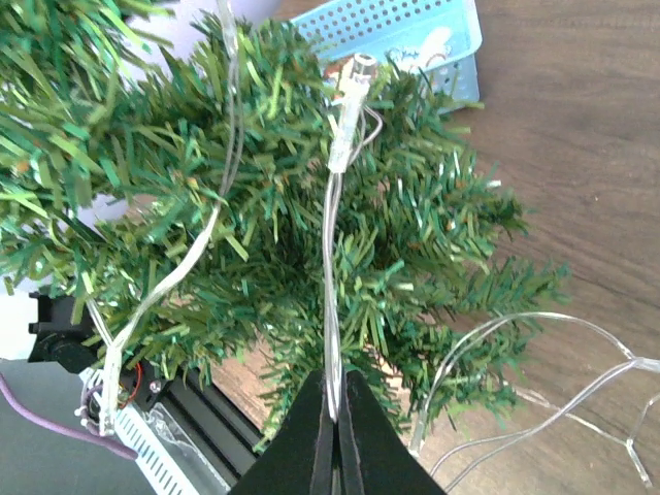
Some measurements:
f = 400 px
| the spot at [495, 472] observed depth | 0.333 m. |
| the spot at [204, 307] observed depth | 0.138 m. |
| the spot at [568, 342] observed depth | 0.349 m. |
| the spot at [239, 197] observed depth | 0.119 m. |
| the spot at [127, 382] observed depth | 0.541 m. |
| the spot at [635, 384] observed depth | 0.317 m. |
